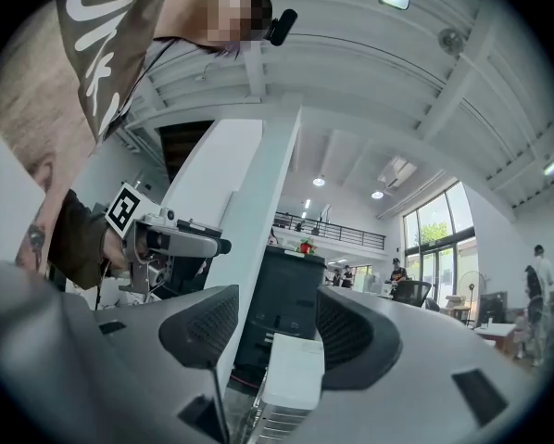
Query: Pixel (369, 210) is how far from the camera? Use m. Digits only.
Result: 6.76
Query: Pixel (317, 165) is how far from the camera? Use m. Digits only.
Result: 6.59
Query: Pixel (258, 95) is how far from the camera? Use m. Digits only.
Result: 1.14
Query: Pixel (192, 183) is how far from the camera? Use m. Digits only.
Result: 1.23
Query: Pixel (158, 256) is how far from the camera? Use m. Digits only.
Result: 0.17
